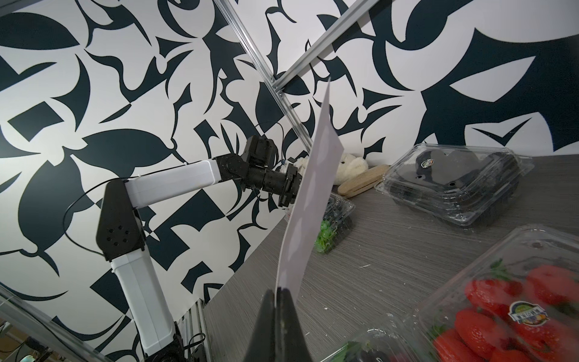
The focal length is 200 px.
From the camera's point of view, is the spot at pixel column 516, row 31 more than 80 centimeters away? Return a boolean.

false

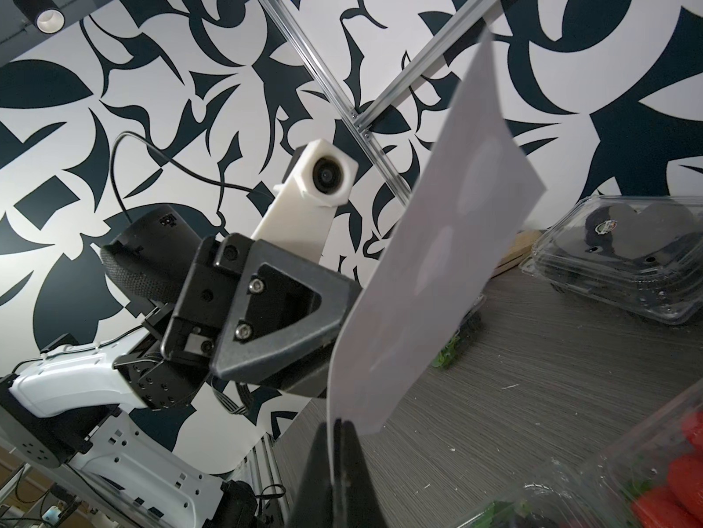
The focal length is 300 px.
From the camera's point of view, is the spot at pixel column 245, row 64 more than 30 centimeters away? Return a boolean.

true

